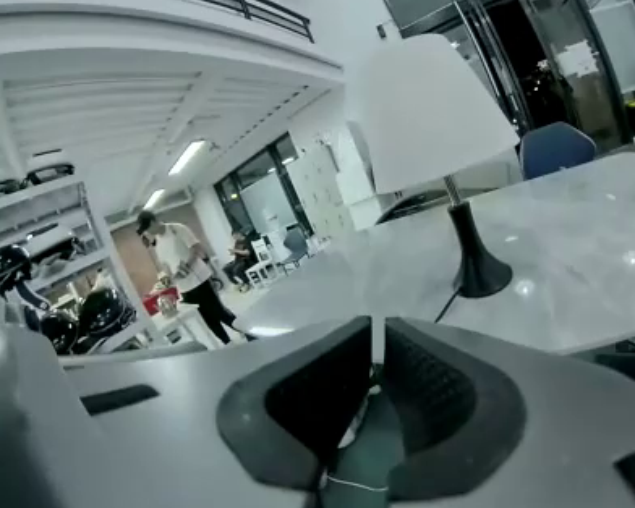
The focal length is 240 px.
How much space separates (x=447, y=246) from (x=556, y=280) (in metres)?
0.279

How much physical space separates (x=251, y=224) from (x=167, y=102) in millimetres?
3210

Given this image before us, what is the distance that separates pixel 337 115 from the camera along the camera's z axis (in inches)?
131.98

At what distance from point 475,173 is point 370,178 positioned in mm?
1471

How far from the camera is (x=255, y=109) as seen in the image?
354.7cm

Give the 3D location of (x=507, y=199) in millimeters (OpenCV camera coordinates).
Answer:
(530, -133, 544)

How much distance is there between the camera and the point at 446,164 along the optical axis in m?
0.225

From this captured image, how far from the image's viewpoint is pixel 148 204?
16.473 ft

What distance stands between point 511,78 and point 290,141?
12.409ft

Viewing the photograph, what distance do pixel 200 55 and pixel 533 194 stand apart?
2377 millimetres

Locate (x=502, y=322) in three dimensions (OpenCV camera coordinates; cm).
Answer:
(22.0, 9.7, 25.1)

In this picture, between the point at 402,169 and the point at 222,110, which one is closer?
the point at 402,169

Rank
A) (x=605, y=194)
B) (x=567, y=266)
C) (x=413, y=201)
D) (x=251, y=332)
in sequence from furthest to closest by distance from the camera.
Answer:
1. (x=413, y=201)
2. (x=251, y=332)
3. (x=605, y=194)
4. (x=567, y=266)

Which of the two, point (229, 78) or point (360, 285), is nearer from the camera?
point (360, 285)

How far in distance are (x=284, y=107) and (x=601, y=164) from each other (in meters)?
4.356

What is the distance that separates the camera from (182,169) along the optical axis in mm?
4233

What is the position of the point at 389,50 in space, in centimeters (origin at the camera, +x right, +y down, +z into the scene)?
(7.7, -24.2, 22.1)

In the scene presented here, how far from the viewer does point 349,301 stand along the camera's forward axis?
518 mm

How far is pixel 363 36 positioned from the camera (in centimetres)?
257.3

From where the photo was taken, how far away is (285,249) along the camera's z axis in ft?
14.869

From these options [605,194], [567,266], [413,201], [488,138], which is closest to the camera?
[488,138]

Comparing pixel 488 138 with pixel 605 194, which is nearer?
pixel 488 138

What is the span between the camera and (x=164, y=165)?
3947 mm
